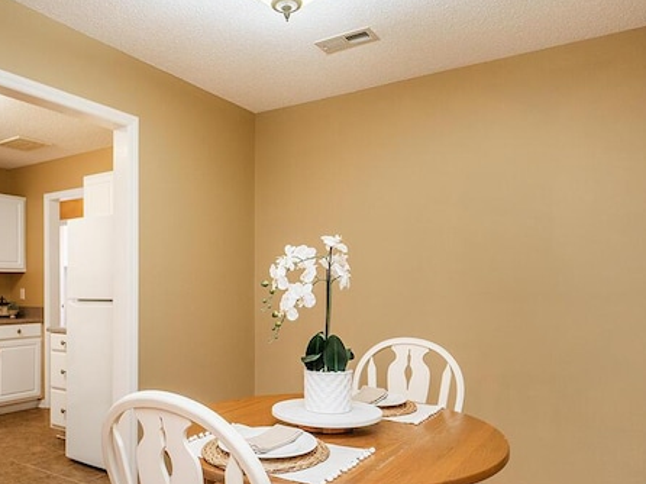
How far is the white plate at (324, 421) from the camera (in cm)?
162.2
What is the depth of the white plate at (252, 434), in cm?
133.6
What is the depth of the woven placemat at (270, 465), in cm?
128.8
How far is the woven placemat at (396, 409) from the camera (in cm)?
185.0
